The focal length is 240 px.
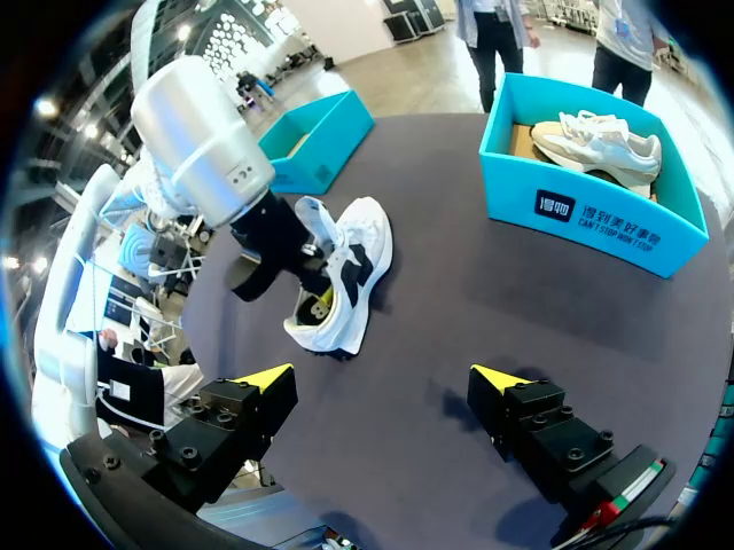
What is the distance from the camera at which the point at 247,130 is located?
176 millimetres

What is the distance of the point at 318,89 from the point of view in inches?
137.14

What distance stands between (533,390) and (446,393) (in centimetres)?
26.4

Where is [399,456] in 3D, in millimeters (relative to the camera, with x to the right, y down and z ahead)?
(24, 261, 291)

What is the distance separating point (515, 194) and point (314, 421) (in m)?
0.487

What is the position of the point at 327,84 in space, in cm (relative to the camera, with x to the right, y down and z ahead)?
(-109.4, -387.6, 346.3)

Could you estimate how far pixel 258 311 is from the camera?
0.532 m

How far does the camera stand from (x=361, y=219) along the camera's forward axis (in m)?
0.393

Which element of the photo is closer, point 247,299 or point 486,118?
point 247,299

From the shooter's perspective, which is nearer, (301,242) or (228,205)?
(228,205)

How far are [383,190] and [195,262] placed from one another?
124.94 inches

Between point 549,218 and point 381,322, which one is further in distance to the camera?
point 381,322

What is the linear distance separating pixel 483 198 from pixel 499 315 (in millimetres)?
211

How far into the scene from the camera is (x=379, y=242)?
39.9 cm

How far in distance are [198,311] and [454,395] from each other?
887 mm

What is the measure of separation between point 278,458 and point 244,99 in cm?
840.3

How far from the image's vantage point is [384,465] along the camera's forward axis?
0.960ft

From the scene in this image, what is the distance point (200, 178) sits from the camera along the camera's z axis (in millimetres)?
155

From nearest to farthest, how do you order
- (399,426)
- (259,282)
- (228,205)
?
(228,205), (259,282), (399,426)

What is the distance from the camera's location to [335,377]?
0.384 metres

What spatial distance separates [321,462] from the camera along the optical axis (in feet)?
1.085

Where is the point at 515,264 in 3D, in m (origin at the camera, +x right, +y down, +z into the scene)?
(0.200, -0.027, 0.326)

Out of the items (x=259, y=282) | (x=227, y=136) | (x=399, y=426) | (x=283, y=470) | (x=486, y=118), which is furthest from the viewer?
(x=486, y=118)
